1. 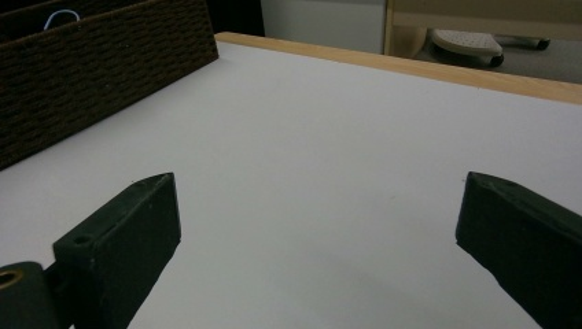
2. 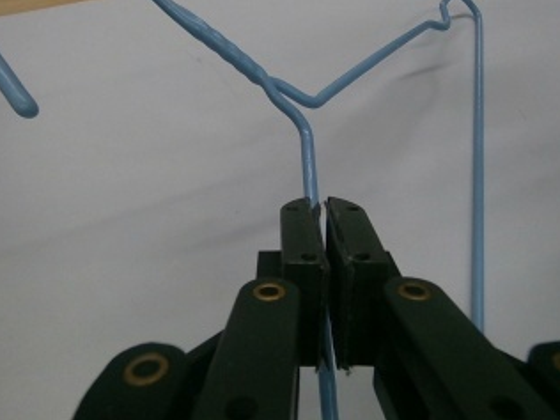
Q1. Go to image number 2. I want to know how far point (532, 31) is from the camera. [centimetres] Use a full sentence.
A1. The camera's distance to point (532, 31) comes out to 26.2 cm.

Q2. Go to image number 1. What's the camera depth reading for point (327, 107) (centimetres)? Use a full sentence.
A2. Point (327, 107) sits 37.8 cm from the camera.

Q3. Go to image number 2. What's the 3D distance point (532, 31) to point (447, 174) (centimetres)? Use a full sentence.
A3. In the real scene, point (532, 31) and point (447, 174) are separated by 15.6 cm, point to point.

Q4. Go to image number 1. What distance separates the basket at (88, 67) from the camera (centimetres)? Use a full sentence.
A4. In camera coordinates, the basket at (88, 67) has a depth of 39.3 cm.

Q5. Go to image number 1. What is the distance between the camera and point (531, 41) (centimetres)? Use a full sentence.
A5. The camera's distance to point (531, 41) comes out to 173.6 cm.

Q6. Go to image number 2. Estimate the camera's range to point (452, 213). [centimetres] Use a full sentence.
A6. The camera's distance to point (452, 213) comes out to 17.8 cm.

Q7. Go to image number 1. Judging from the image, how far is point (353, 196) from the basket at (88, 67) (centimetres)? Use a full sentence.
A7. The vector from point (353, 196) to the basket at (88, 67) has a length of 38.3 cm.

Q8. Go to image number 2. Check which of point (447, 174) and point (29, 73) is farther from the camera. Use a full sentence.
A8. Seen from the camera, of point (447, 174) and point (29, 73) the further one is point (29, 73).

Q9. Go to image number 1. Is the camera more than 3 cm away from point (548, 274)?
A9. Yes

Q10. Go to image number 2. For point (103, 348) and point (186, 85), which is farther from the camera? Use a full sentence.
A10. Ranking point (103, 348) and point (186, 85) by depth, the farther comes out as point (186, 85).

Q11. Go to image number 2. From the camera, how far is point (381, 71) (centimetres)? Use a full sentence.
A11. In camera coordinates, point (381, 71) has a depth of 23.6 cm.

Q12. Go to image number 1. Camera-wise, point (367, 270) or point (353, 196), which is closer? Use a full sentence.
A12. The nearer to the camera, of point (367, 270) and point (353, 196), is point (367, 270).

